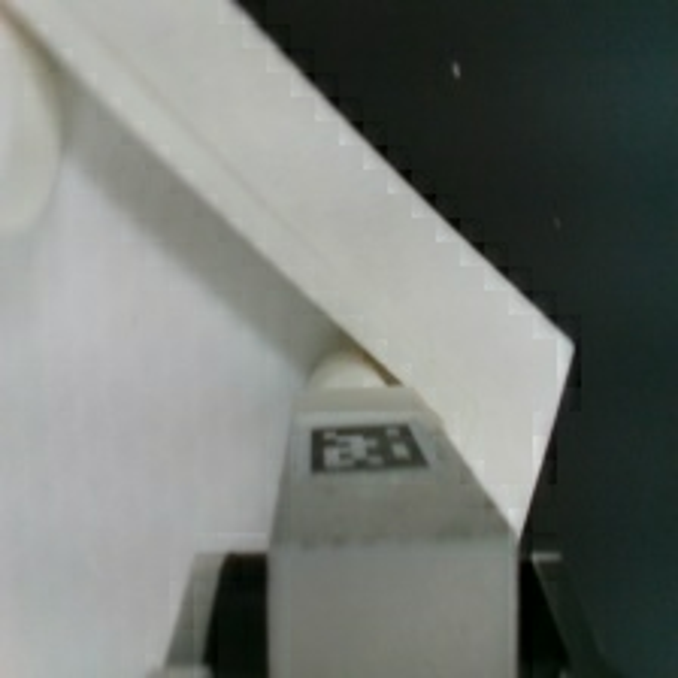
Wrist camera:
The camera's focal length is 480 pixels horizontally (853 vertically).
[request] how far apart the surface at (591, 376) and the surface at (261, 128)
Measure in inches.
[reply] roughly 4.6 in
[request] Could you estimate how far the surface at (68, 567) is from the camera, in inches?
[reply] roughly 5.8 in
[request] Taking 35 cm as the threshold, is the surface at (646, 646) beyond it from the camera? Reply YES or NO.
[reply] NO
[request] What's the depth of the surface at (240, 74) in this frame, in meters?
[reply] roughly 0.117 m
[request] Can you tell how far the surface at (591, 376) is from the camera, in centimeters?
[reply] roughly 15.8 cm
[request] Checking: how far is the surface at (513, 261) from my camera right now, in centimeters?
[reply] roughly 15.4 cm
